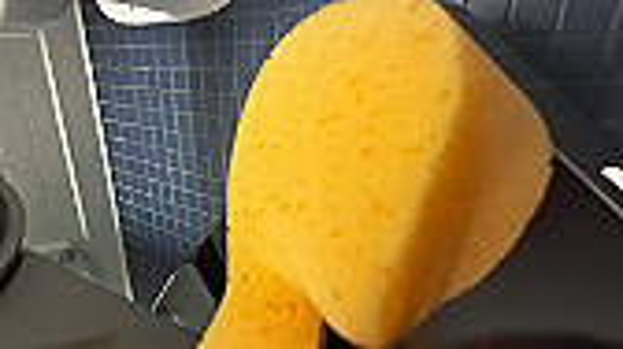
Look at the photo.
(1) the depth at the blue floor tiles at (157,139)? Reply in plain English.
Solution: Depth: 89.3 centimeters.
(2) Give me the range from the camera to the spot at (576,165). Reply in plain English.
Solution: It's about 19.1 centimeters away.
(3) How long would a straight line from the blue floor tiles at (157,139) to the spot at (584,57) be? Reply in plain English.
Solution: Estimated: 89.8 centimeters.
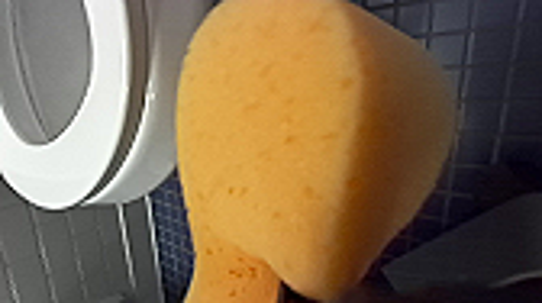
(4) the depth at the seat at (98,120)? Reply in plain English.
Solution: Depth: 20.2 centimeters.
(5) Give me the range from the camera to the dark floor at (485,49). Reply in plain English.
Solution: It's about 41.3 centimeters away.
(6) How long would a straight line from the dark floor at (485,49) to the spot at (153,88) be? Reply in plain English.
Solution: Estimated: 47.3 centimeters.
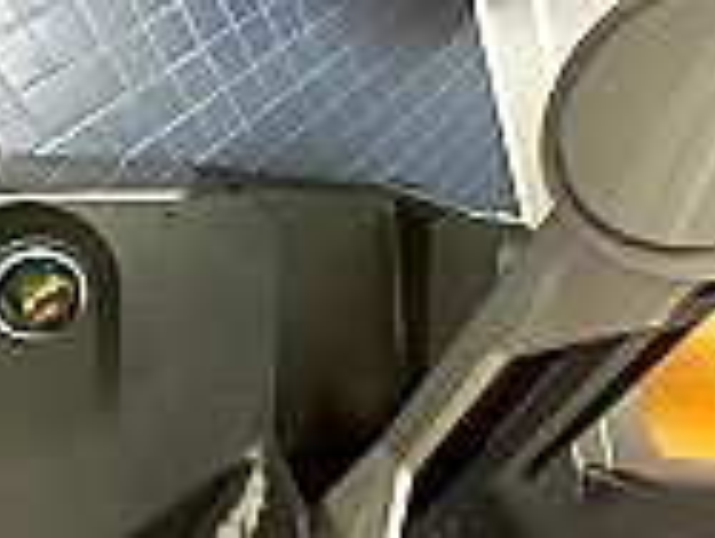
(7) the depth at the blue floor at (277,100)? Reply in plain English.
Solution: Depth: 69.5 centimeters.
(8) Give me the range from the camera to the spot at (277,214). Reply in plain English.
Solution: It's about 45.5 centimeters away.
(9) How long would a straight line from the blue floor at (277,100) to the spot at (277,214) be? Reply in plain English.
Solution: Estimated: 30.2 centimeters.
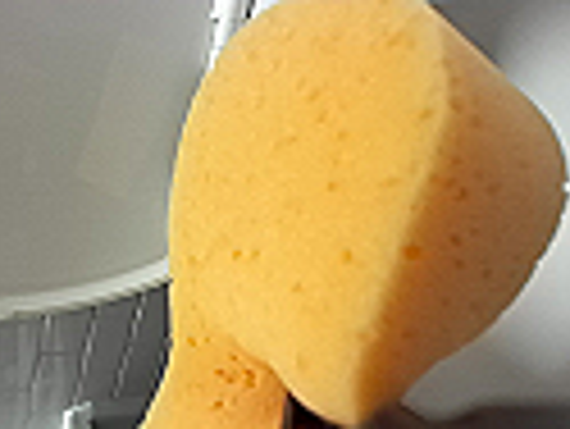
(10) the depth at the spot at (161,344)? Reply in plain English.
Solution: Depth: 83.9 centimeters.
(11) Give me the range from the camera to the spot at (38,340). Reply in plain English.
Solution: It's about 67.3 centimeters away.
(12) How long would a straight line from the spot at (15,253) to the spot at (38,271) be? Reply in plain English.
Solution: Estimated: 2.3 centimeters.
